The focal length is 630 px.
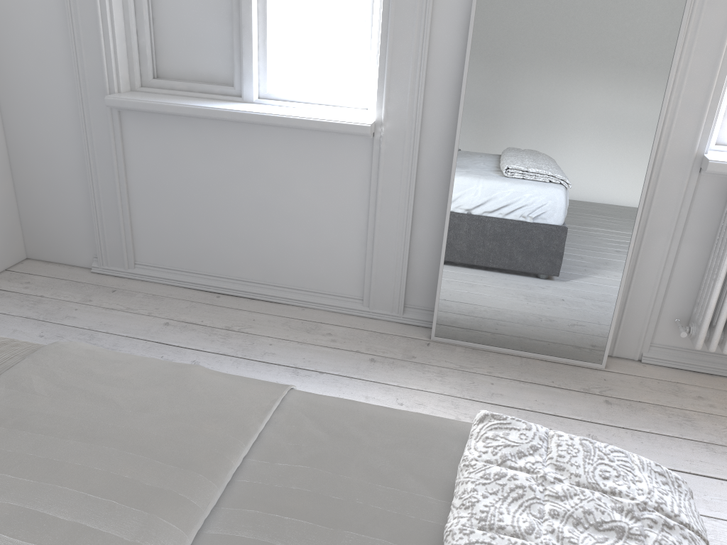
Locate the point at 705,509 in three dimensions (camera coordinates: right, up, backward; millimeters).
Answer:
(956, -669, -1762)

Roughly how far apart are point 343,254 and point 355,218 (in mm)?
169

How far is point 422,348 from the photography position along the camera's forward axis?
96.9 inches

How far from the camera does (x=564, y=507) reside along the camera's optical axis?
93 cm

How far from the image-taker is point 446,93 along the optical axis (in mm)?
2262

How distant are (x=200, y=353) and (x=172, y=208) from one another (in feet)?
2.35

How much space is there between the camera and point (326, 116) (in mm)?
2371

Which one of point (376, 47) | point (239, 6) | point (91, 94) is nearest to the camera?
point (376, 47)

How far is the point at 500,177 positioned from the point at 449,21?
567 mm

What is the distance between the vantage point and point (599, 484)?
98cm

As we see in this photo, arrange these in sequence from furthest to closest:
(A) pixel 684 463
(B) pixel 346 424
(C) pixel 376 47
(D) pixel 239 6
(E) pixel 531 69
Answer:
1. (D) pixel 239 6
2. (C) pixel 376 47
3. (E) pixel 531 69
4. (A) pixel 684 463
5. (B) pixel 346 424

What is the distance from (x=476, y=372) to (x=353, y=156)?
0.94 meters

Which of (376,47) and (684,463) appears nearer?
(684,463)

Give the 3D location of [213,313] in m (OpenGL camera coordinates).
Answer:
(-0.62, -0.18, -2.62)

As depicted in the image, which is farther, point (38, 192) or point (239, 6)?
point (38, 192)

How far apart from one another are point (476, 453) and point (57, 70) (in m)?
2.39

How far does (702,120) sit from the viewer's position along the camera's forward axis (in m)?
2.08

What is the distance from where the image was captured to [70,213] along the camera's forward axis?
285 cm

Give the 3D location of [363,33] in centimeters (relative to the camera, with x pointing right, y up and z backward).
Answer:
(0, 88, -234)

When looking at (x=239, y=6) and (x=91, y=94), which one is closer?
(x=239, y=6)

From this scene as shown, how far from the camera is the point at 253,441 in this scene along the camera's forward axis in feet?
3.58

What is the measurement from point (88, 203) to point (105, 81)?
1.86 ft

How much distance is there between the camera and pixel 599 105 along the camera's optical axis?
6.90ft
